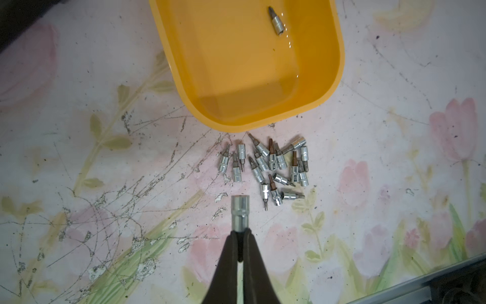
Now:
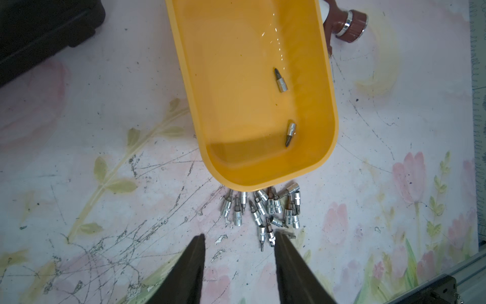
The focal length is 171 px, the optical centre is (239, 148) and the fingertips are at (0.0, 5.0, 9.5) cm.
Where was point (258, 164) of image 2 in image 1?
[255, 115]
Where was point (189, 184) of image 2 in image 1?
[183, 140]
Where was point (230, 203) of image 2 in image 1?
[228, 159]
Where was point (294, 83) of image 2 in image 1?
[292, 23]
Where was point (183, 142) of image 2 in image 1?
[173, 97]
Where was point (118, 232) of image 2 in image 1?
[118, 187]
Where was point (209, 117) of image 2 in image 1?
[197, 68]
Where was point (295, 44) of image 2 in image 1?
out of view
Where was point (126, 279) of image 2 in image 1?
[130, 232]
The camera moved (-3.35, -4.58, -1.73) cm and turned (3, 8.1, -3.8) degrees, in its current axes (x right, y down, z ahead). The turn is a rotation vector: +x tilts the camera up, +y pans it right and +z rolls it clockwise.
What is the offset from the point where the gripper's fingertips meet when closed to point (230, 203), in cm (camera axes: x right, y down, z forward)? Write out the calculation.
Match in image 1: (228, 159)
Lens distortion: small, but non-square pixels can throw off triangulation
Depth by eye ≈ 22.2 cm
Right of the camera ≈ -1.2 cm
Down from the camera ≈ 6.7 cm
From the fingertips = (right, down, depth) - fingertips = (-1.2, 6.7, 22.2) - (0.0, 5.0, 9.5) = (-1.2, 1.7, 12.7) cm
Between the fingers? no
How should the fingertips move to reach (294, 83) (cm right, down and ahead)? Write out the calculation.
Match in image 1: (292, 23)
Lens distortion: small
Without the rotation = (292, 23) rotated by (-3, -8.1, 3.8) degrees = (272, 43)
Parallax in y = 43 - 83 = -40 px
Pixels from centre = 43 - 148 = -105 px
Depth = (focal length · move down - pixels from centre · move ahead) / parallax = (171 · (-4.58) - (-105) · (-1.73)) / (-40) = (-783.18 - 181.65) / (-40) = -964.83 / (-40) = 24.1 cm
Right of the camera ≈ 7.6 cm
Down from the camera ≈ -8.5 cm
From the fingertips = (right, down, depth) - fingertips = (7.6, -8.5, 24.1) - (0.0, 5.0, 9.5) = (7.6, -13.5, 14.6) cm
Between the fingers? no
